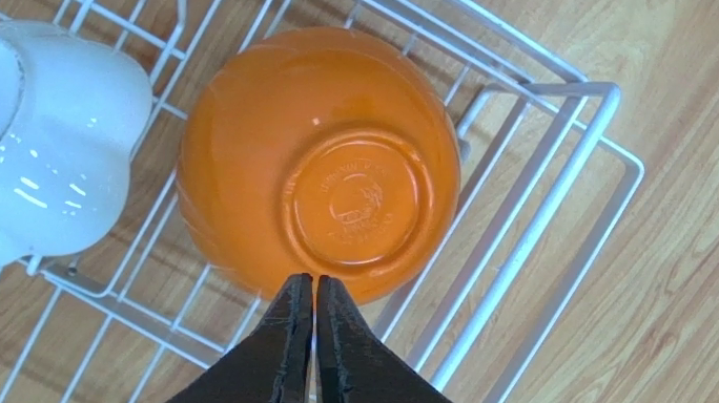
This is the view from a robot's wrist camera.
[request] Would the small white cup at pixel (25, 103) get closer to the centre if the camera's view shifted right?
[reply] no
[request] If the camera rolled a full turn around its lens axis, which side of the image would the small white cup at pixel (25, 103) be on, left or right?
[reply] left
